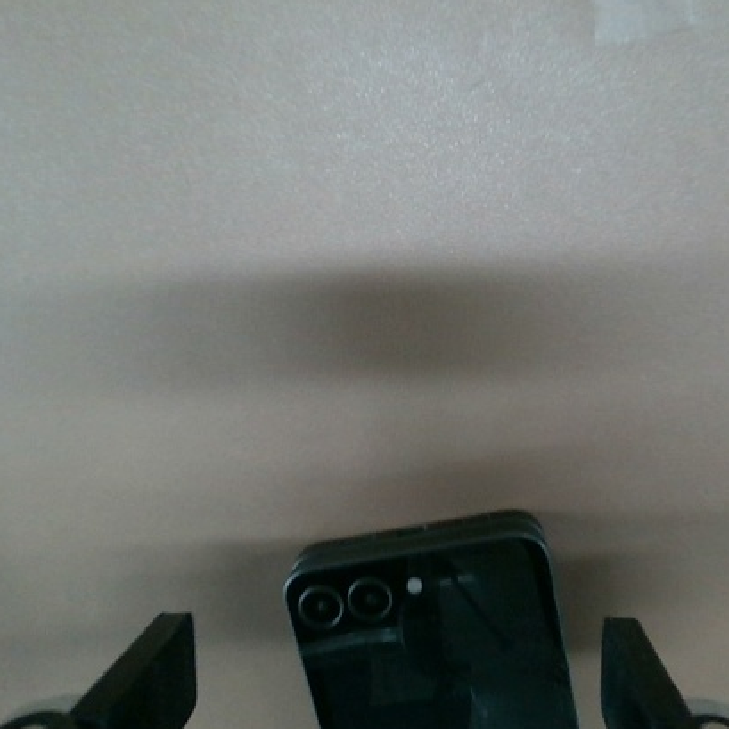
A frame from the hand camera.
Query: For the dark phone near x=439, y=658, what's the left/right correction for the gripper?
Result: 9mm to the right
